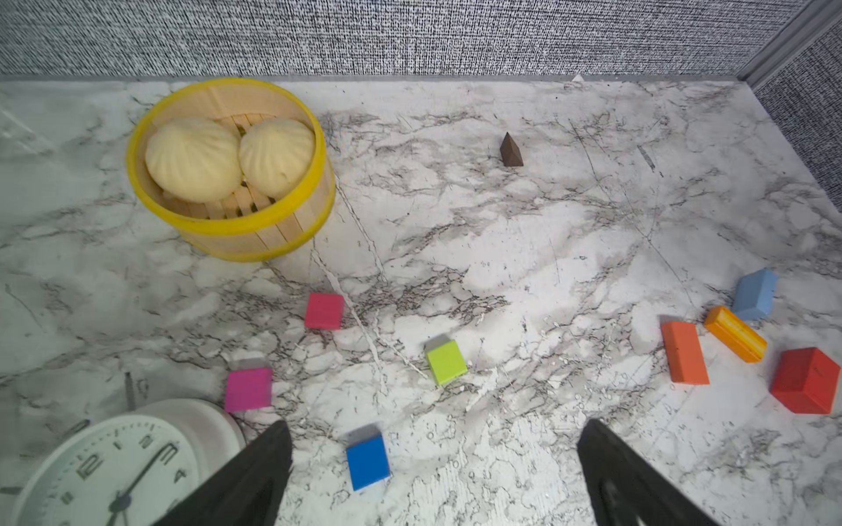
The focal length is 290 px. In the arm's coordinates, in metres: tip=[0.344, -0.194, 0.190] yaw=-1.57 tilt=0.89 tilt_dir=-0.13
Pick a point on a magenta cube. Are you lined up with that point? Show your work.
Magenta cube: at (249, 389)
Spot straight below the gripper: (397, 420)
Offset right in the image ≈ -0.124 m
Offset up in the image ≈ 0.023 m
Image right, in the arm's axes = (cos(yaw), sin(yaw)) = (cos(-1.57), sin(-1.57)) = (0.001, -1.000)
Image up, in the arm's axes = (-sin(yaw), cos(yaw)) = (1.000, 0.001)
Move = offset right × image right + offset up × image up = -0.124 × (0.001, -1.000) + 0.023 × (1.000, 0.001) = (0.023, 0.124) m
Goal = tip + move = (0.344, -0.194) + (0.023, 0.124) = (0.367, -0.070) m
Distance to move = √(0.023² + 0.124²) = 0.126 m
Lined up (within 0.02 m)? 0.126 ≥ 0.02, so no
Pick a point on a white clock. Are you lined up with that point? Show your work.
White clock: at (114, 469)
Spot straight below the gripper: (397, 420)
Offset right in the image ≈ -0.185 m
Offset up in the image ≈ -0.024 m
Image right, in the arm's axes = (cos(yaw), sin(yaw)) = (cos(-1.57), sin(-1.57)) = (0.001, -1.000)
Image up, in the arm's axes = (-sin(yaw), cos(yaw)) = (1.000, 0.001)
Move = offset right × image right + offset up × image up = -0.185 × (0.001, -1.000) + (-0.024) × (1.000, 0.001) = (-0.024, 0.185) m
Goal = tip + move = (0.344, -0.194) + (-0.024, 0.185) = (0.320, -0.009) m
Distance to move = √((-0.024)² + 0.185²) = 0.187 m
Lined up (within 0.02 m)? 0.187 ≥ 0.02, so no
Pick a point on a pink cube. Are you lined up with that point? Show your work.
Pink cube: at (323, 311)
Spot straight below the gripper: (397, 420)
Offset right in the image ≈ -0.073 m
Offset up in the image ≈ 0.086 m
Image right, in the arm's axes = (cos(yaw), sin(yaw)) = (cos(-1.57), sin(-1.57)) = (0.001, -1.000)
Image up, in the arm's axes = (-sin(yaw), cos(yaw)) = (1.000, 0.001)
Move = offset right × image right + offset up × image up = -0.073 × (0.001, -1.000) + 0.086 × (1.000, 0.001) = (0.086, 0.073) m
Goal = tip + move = (0.344, -0.194) + (0.086, 0.073) = (0.430, -0.121) m
Distance to move = √(0.086² + 0.073²) = 0.113 m
Lined up (within 0.02 m)? 0.113 ≥ 0.02, so no
